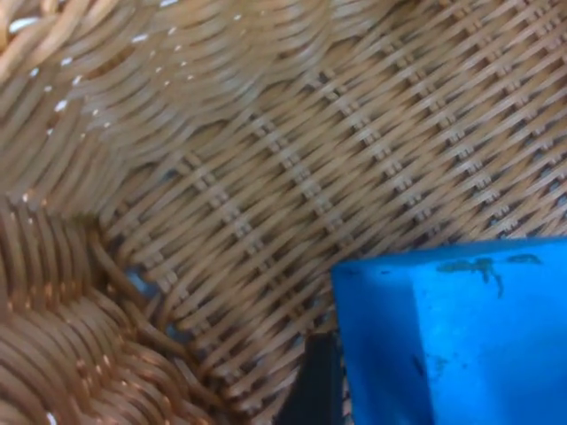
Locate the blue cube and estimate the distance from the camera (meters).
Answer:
(461, 336), 0.104 meters

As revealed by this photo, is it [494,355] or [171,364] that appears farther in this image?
[171,364]

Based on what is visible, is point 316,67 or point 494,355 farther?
point 316,67

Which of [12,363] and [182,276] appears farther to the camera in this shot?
[182,276]

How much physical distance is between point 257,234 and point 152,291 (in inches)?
1.24

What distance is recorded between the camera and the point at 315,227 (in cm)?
15.4

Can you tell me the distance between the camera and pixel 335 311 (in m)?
0.15

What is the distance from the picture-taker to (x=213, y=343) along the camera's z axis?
145mm

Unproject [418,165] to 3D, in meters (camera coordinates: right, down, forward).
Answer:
(0.039, -0.017, 0.162)

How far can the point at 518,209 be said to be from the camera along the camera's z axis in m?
0.17

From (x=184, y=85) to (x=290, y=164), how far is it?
3.9cm

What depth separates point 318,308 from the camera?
6.00 inches

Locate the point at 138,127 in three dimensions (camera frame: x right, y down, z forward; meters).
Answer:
(-0.035, -0.022, 0.127)

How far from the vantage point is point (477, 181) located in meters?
0.17

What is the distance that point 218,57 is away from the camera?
12.5cm

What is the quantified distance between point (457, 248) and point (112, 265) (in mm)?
88

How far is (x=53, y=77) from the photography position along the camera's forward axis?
100 millimetres

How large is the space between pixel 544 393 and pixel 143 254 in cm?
9.7
